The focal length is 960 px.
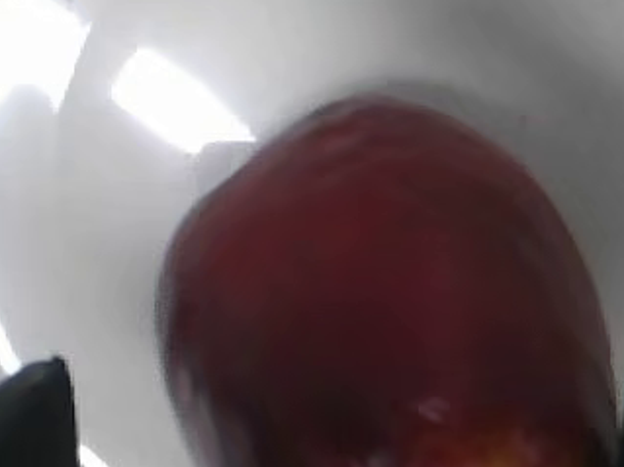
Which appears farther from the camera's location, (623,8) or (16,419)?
(623,8)

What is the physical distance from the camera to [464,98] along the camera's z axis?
0.197 m

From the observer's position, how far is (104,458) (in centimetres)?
21.2

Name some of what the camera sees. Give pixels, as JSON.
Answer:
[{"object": "apple", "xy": [390, 374]}]

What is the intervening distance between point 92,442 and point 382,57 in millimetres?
103

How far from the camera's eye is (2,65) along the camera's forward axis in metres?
0.200

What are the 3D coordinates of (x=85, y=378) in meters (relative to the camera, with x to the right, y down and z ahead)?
(-0.048, 0.031, 0.209)

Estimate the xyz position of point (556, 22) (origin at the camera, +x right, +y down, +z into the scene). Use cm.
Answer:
(5.0, -4.3, 19.3)

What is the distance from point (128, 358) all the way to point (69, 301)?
0.017m

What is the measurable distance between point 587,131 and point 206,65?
0.080 m

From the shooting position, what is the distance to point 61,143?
0.662 feet

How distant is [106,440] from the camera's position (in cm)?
21.1

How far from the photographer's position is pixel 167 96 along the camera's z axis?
200 mm

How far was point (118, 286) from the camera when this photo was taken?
0.205m

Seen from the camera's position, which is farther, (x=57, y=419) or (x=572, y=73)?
(x=572, y=73)

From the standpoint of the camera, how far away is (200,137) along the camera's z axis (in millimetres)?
201

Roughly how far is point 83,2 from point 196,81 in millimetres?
28
